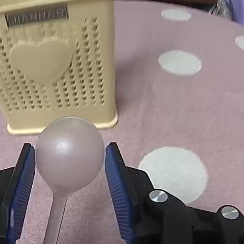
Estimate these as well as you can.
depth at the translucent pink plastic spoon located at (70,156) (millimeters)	124
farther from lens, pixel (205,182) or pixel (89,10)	pixel (205,182)
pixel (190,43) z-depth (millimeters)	420
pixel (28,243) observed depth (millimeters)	186
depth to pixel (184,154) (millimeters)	255
